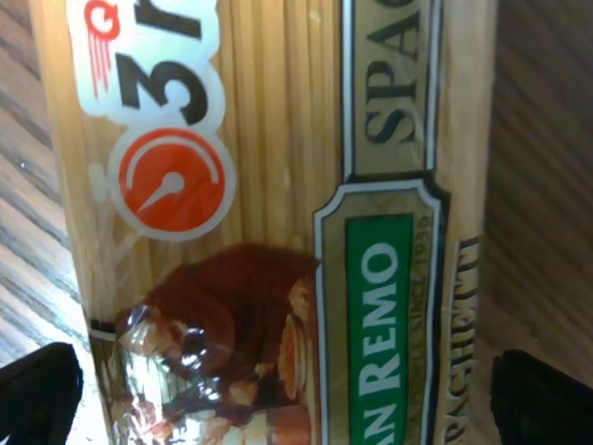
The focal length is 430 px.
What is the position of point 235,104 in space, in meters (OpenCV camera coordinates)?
(-0.010, -0.019, 0.069)

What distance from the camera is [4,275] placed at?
0.112 m

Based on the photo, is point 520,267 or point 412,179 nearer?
point 412,179

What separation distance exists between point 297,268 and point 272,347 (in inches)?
0.63

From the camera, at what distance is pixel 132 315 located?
0.080m

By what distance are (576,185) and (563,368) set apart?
0.052m

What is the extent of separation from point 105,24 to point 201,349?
0.057 m

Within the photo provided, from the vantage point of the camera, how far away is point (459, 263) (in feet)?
0.285

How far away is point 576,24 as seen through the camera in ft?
0.324

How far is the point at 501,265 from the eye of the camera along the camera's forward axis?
113 mm

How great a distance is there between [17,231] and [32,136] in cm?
2.5

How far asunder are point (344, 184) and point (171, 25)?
0.037 metres

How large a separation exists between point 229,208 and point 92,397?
0.085m

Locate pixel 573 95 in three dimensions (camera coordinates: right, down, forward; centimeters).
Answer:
(6.6, -3.0, 10.3)

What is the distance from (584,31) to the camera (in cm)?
9.9

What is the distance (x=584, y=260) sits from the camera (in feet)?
0.372

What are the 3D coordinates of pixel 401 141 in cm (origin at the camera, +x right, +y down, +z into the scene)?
(1.8, -1.4, 7.5)

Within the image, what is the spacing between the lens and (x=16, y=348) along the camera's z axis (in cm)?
11.7

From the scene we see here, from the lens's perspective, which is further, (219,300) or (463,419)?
(463,419)

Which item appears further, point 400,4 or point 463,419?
point 463,419

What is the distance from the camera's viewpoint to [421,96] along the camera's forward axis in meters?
0.074
